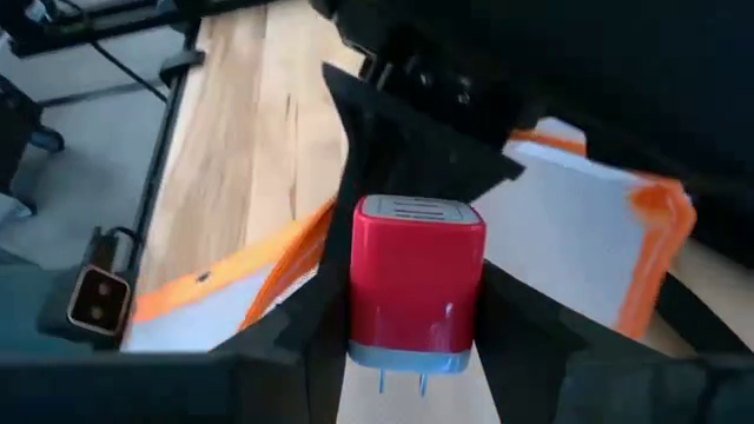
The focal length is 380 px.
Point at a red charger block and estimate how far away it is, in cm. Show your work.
Position in the image: (417, 247)
Edge pixels: (408, 370), (421, 198)
Size in the image = sqrt((421 - 408)^2 + (370 - 198)^2) = 172 px
Actual size ≈ 4.1 cm
Depth = focal length * actual size / size in the image = 380 * 4.1 / 172 = 9.1 cm
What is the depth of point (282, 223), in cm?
32.9
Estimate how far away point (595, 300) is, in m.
0.25
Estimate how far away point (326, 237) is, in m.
0.13
